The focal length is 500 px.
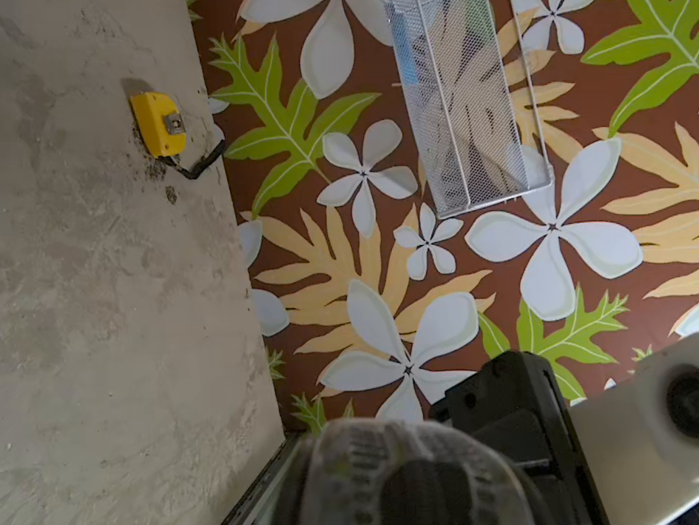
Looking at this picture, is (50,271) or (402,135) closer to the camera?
(50,271)

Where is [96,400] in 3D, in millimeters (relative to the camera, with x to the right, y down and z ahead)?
(-198, 103, 405)

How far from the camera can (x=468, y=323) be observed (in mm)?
692

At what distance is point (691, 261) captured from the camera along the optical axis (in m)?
0.611

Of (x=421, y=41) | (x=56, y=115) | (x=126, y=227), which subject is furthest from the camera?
(x=421, y=41)

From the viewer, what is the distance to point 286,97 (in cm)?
73.4

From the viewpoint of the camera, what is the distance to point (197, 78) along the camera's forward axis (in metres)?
0.665

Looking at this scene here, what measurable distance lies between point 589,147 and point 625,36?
0.423 ft

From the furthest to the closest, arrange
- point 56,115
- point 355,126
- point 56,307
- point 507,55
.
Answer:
point 355,126
point 507,55
point 56,115
point 56,307

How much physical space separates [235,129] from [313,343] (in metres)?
0.316

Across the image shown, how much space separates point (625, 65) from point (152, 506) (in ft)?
2.283

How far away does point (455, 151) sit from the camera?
65.1cm

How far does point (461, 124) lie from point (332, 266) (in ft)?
0.850

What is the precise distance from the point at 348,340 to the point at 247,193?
253 millimetres

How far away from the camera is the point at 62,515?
13.98 inches

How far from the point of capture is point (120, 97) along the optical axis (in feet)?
1.681

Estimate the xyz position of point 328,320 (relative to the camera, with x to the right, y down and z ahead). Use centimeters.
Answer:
(-2.8, 8.5, 75.1)

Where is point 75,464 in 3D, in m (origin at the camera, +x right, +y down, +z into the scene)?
(-0.199, 0.140, 0.373)

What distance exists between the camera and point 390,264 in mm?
716

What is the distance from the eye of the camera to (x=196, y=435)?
0.516 m

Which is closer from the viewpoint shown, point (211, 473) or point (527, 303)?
point (211, 473)

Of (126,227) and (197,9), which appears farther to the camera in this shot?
(197,9)

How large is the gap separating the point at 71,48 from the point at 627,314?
67.5cm
